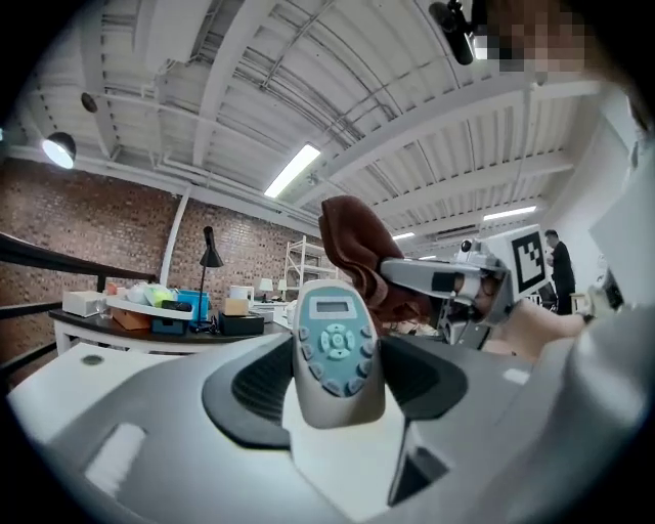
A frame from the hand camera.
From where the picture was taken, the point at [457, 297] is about 118 mm away.
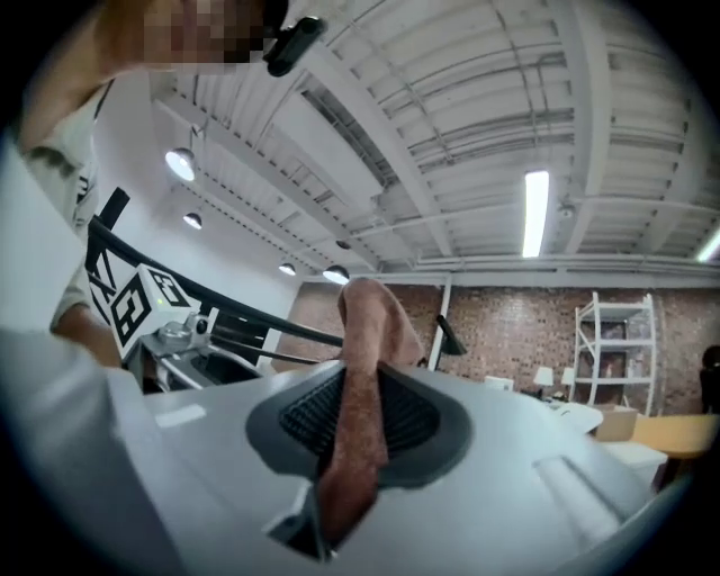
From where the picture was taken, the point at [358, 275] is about 4551 mm away.
